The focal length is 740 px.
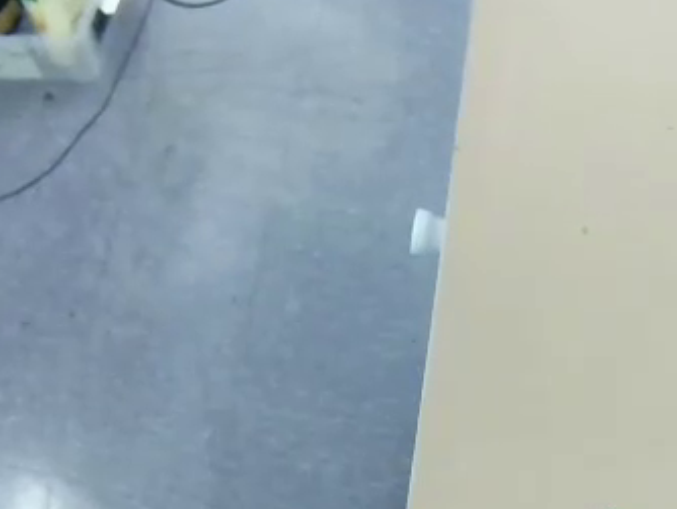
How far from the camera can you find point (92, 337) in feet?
4.388

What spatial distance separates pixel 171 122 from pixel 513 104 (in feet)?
3.920

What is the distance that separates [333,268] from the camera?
1361 mm

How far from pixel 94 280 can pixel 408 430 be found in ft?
2.185

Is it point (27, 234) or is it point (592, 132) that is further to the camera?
point (27, 234)

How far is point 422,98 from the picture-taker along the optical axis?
4.929 ft

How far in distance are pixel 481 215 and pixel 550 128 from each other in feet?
0.243

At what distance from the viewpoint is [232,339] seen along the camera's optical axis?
131.7 centimetres

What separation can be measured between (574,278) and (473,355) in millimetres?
72

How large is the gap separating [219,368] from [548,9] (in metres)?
0.982

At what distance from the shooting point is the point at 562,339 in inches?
14.58

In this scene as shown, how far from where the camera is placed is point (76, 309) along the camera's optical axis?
1.363 meters

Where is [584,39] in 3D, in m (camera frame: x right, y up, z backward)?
(0.155, 0.143, -0.445)

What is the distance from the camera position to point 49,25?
56.31 inches

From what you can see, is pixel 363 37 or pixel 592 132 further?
pixel 363 37

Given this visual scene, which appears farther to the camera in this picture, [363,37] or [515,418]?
[363,37]

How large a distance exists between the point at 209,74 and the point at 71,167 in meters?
0.353

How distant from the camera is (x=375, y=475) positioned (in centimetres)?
120.7

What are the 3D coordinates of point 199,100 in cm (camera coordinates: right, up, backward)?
(-29.7, 33.0, -153.1)

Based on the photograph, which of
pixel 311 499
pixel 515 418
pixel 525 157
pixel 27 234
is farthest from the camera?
pixel 27 234

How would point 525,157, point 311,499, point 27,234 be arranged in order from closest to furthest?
1. point 525,157
2. point 311,499
3. point 27,234

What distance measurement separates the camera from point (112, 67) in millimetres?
1586

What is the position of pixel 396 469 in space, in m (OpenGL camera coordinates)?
(0.095, -0.364, -1.209)
